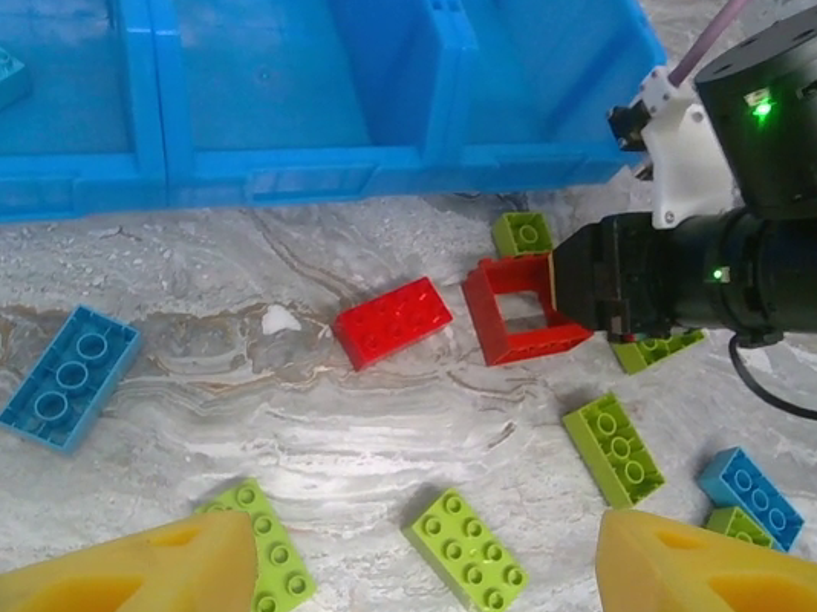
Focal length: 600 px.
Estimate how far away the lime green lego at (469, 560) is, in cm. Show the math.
True size ≈ 6.2 cm
Opposite edges: (427, 512), (509, 605)
Apparent size = √((509 - 427)² + (605 - 512)²) = 124 px
Distance from the camera = focal length · true size / apparent size = 600 · 6.2 / 124 = 30.0 cm
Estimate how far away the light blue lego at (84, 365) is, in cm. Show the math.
True size ≈ 6.4 cm
Opposite edges: (31, 440), (116, 321)
Apparent size = √((116 - 31)² + (440 - 321)²) = 146 px
Distance from the camera = focal length · true size / apparent size = 600 · 6.4 / 146 = 26.3 cm
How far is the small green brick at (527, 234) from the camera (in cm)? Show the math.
True size ≈ 3.9 cm
Opposite edges: (493, 234), (550, 234)
Apparent size = 550 - 493 = 57 px
Distance from the camera = focal length · true size / apparent size = 600 · 3.9 / 57 = 41.1 cm
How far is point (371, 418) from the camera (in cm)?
33.8
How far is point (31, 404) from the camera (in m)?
0.267
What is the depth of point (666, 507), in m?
0.381
